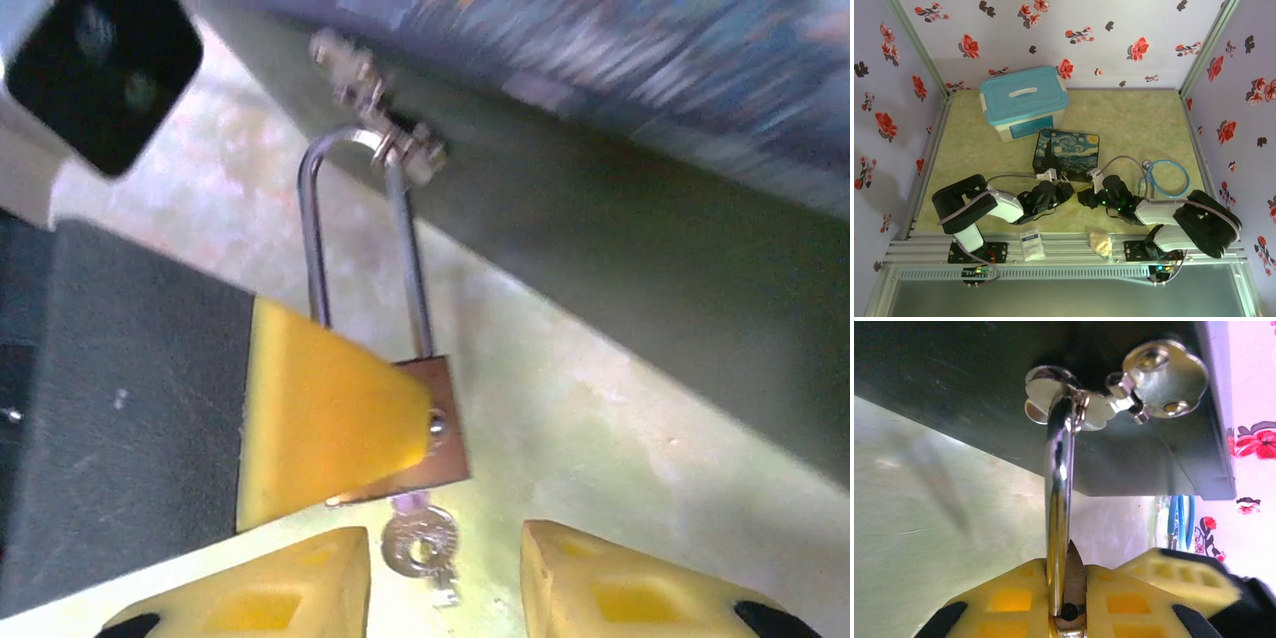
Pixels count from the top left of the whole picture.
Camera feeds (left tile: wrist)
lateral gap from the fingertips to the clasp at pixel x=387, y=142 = 0.5 inches left.
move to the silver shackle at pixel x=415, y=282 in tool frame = 0.2 inches left, 1.3 inches up, 1.6 inches forward.
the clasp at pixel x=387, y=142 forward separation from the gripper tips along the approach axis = 2.0 inches.
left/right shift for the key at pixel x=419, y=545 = 0.2 inches left.
